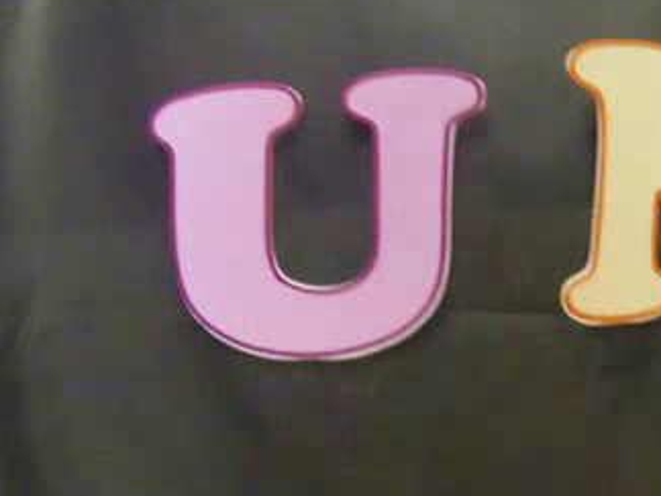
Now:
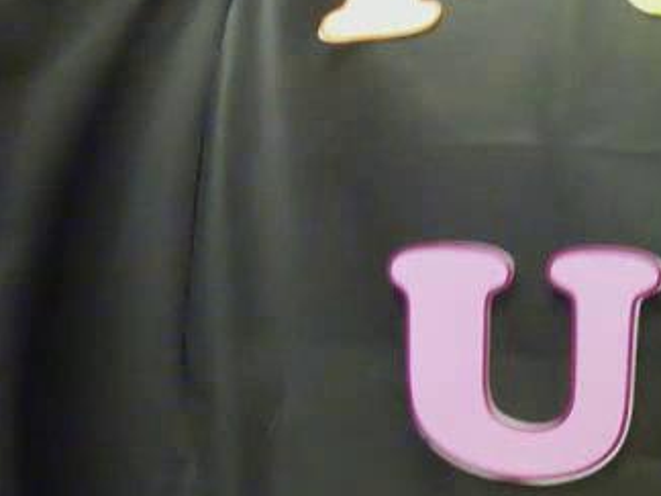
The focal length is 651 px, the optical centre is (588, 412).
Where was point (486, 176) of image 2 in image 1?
[274, 11]
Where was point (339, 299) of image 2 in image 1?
[98, 174]
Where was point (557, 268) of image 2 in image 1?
[355, 96]
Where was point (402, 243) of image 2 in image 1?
[170, 94]
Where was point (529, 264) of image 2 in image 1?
[321, 97]
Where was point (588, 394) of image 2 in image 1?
[396, 240]
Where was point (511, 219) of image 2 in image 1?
[301, 54]
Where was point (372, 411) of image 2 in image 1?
[139, 304]
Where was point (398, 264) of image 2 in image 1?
[163, 116]
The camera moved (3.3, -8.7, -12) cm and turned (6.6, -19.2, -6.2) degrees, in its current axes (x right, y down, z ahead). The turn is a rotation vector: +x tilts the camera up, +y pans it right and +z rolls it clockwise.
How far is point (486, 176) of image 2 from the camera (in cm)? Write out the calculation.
Match in image 1: (274, 11)
Lens distortion: too large to triangulate
Depth by eye: about 65.2 cm
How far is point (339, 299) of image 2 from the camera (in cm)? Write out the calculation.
Match in image 1: (98, 174)
Lens distortion: too large to triangulate
Depth by eye: about 69.3 cm
